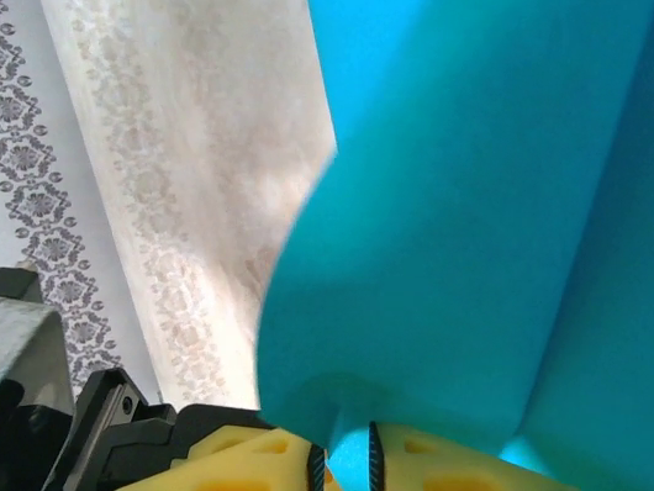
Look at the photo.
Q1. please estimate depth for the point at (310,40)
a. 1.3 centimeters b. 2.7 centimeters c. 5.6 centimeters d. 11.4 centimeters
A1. d

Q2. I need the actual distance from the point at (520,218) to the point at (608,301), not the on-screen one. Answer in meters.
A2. 0.017 meters

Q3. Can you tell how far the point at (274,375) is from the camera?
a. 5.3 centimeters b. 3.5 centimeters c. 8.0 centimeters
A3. c

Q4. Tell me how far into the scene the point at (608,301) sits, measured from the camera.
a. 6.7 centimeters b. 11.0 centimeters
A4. a

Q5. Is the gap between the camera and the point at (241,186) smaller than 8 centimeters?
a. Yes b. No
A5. b

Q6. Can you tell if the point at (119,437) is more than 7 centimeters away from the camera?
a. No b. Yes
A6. b

